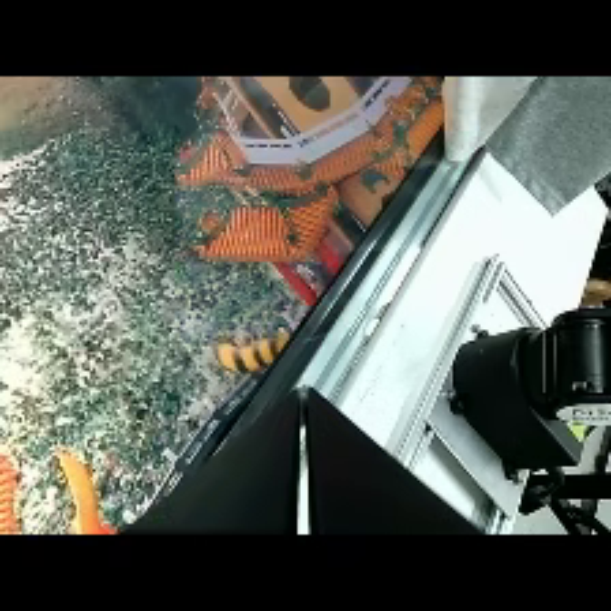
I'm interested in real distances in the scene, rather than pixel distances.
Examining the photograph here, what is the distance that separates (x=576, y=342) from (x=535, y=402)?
0.074m

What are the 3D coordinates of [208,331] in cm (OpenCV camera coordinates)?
(-5.5, 1.1, 47.0)

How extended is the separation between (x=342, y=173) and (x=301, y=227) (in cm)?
9.3

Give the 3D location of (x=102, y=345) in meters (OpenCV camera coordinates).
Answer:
(-0.115, 0.018, 0.411)

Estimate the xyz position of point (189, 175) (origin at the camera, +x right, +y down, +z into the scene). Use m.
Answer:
(-0.072, -0.106, 0.495)

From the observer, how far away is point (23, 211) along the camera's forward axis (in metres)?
0.399

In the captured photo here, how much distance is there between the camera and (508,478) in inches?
25.46

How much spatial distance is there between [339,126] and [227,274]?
0.234 metres

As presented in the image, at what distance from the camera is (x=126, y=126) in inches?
18.37

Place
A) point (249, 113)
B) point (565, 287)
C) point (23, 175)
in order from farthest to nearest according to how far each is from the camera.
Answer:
point (565, 287) > point (249, 113) > point (23, 175)

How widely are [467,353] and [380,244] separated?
13.6 centimetres

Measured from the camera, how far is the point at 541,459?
1.970 ft

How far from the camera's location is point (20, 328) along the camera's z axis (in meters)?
0.380

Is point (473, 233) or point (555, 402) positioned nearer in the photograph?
point (555, 402)

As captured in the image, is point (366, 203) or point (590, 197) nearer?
point (366, 203)

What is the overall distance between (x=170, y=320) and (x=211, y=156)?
0.146 m

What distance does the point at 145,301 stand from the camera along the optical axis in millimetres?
441

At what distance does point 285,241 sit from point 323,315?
70 millimetres

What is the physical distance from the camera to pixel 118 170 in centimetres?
45.2

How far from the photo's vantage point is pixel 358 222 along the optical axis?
0.623 m

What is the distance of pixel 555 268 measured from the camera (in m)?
0.844

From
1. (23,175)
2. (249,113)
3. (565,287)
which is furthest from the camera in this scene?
(565,287)
